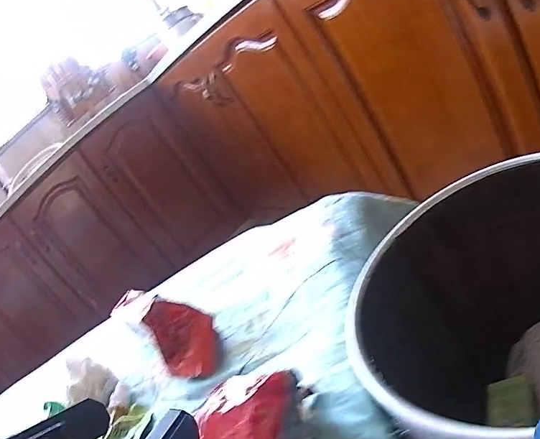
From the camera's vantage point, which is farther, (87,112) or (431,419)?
(87,112)

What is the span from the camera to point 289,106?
1.094 m

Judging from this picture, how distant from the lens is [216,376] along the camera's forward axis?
312mm

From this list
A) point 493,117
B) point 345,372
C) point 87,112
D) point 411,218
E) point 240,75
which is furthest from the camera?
point 87,112

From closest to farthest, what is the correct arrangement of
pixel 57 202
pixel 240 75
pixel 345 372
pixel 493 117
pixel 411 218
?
pixel 345 372, pixel 411 218, pixel 493 117, pixel 240 75, pixel 57 202

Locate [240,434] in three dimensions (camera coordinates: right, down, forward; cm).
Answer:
(-1.6, 9.5, 18.3)

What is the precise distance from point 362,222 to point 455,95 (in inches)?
17.54

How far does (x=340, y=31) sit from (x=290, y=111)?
32.9cm

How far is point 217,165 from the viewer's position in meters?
1.702

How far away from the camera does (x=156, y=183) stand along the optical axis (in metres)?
1.674

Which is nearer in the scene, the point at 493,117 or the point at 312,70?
the point at 493,117

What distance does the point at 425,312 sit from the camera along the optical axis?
27.0cm

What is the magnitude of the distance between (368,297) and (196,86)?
1265 mm

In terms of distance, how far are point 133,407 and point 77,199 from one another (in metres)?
1.355

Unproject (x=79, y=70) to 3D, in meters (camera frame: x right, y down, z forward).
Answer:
(-0.885, -0.690, 1.807)

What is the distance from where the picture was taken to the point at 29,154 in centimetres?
180.1

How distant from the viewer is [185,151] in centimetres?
171.4

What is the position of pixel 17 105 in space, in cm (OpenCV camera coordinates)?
(-125.6, -59.1, 187.4)

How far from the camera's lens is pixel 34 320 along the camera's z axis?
4.787ft

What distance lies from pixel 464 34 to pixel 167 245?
1362 millimetres

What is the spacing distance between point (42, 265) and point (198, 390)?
4.645 ft

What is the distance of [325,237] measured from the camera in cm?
37.3

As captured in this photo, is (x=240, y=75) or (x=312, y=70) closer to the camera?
(x=312, y=70)
